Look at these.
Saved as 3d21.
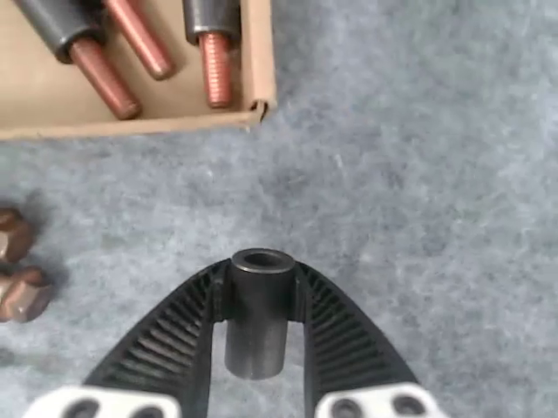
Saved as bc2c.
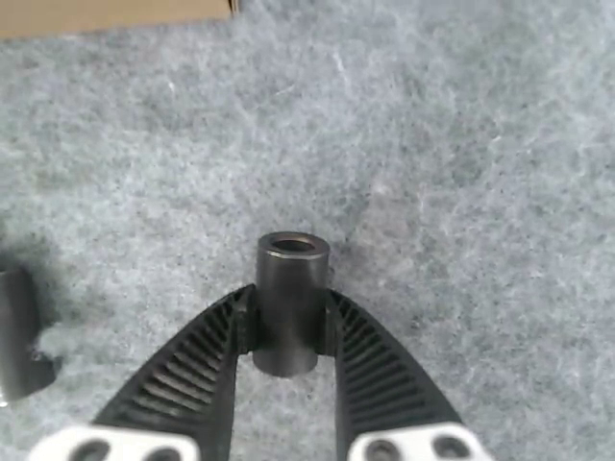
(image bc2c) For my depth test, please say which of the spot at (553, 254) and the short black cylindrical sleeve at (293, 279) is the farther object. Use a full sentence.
As for the spot at (553, 254) and the short black cylindrical sleeve at (293, 279), the farther away is the spot at (553, 254).
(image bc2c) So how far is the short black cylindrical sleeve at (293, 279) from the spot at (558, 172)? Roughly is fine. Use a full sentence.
Going straight from the short black cylindrical sleeve at (293, 279) to the spot at (558, 172) covers 0.09 m.
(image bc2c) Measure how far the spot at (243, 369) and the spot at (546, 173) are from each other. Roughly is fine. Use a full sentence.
The 3D distance between the spot at (243, 369) and the spot at (546, 173) comes to 0.11 m.
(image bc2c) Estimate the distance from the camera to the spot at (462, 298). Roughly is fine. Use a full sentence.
The range from the camera to the spot at (462, 298) is 0.13 m.
